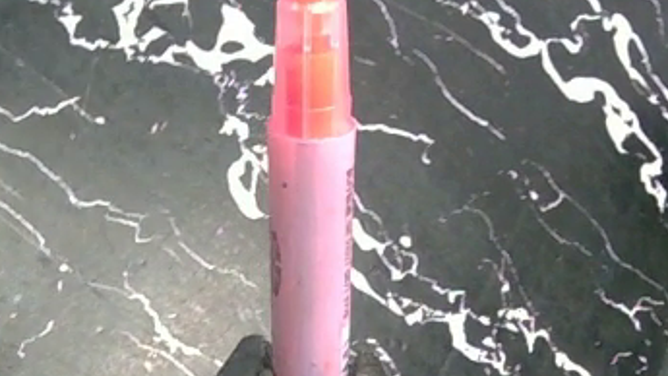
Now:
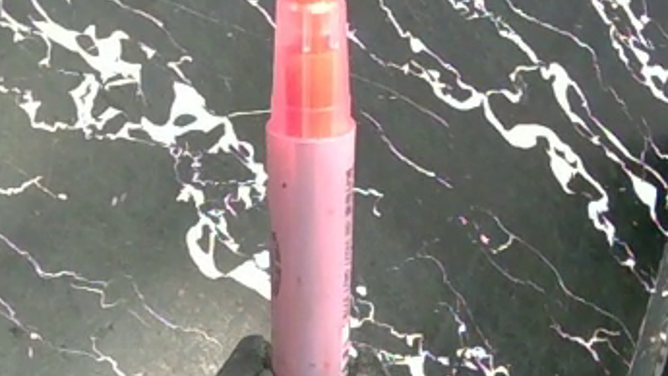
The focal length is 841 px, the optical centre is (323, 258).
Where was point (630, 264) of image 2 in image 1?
out of view
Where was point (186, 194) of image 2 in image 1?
[230, 127]
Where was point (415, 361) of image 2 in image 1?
[455, 319]
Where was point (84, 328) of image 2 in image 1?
[117, 263]
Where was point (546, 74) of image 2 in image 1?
[608, 25]
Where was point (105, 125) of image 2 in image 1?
[148, 46]
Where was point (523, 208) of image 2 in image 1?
[576, 166]
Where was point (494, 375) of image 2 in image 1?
[535, 338]
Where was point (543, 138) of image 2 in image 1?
[600, 93]
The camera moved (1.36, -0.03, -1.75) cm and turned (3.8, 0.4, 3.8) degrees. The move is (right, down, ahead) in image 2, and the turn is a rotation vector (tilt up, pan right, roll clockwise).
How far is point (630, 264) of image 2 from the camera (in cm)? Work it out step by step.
Match in image 1: out of view, so can't triangulate
Depth by eye ≈ 42.3 cm
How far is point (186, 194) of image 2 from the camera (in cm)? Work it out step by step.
Match in image 1: (230, 127)
Lens distortion: small
Corrected for the turn = (230, 127) rotated by (-3.8, -0.4, -3.8) degrees = (218, 190)
Shift in x = 218 − 186 = 32 px
Pixels from centre = 218 − 323 = -105 px
Depth = (focal length × move right − pixels from centre × move ahead) ÷ shift = (841 × 1.36 − (-105) × (-1.75)) ÷ 32 = (1143.76 − 183.75) ÷ 32 = 960.01 ÷ 32 = 30.0 cm
